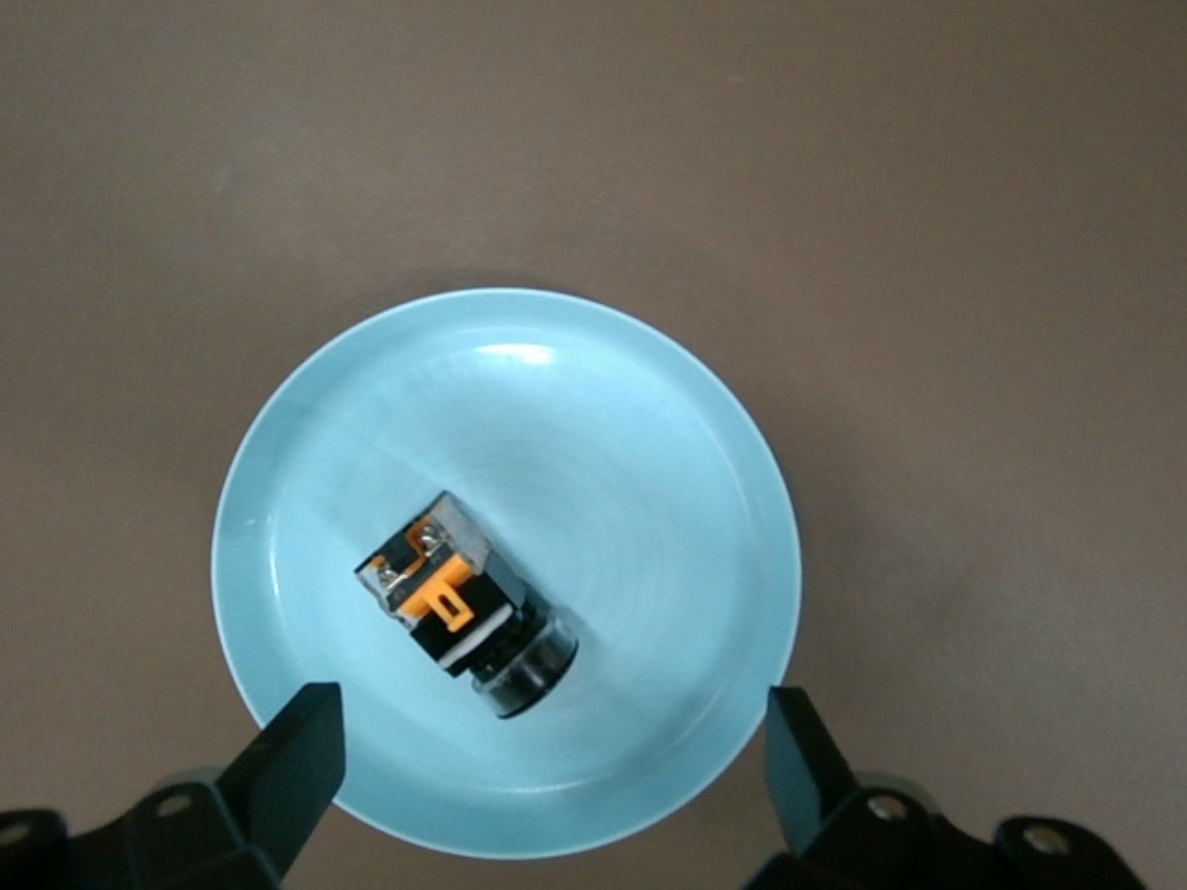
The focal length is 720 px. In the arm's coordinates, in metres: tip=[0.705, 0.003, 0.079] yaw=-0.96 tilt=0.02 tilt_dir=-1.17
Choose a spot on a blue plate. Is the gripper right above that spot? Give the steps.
Blue plate: at (603, 458)
Spot straight below the gripper: (563, 639)
Offset right in the image: about 0.014 m
Offset up in the image: about 0.053 m
Image right, in the arm's axes = (cos(yaw), sin(yaw)) = (cos(-0.96), sin(-0.96)) = (0.574, -0.819)
Image up, in the arm's axes = (-sin(yaw), cos(yaw)) = (0.819, 0.574)
Move = offset right * image right + offset up * image up = 0.014 * (0.574, -0.819) + 0.053 * (0.819, 0.574) = (0.051, 0.019) m
Target = tip + move = (0.705, 0.003) + (0.051, 0.019) = (0.756, 0.022) m
Distance to move = sqrt(0.051^2 + 0.019^2) = 0.054 m
Lined up (within 0.02 m)? 0.054 >= 0.02, so no
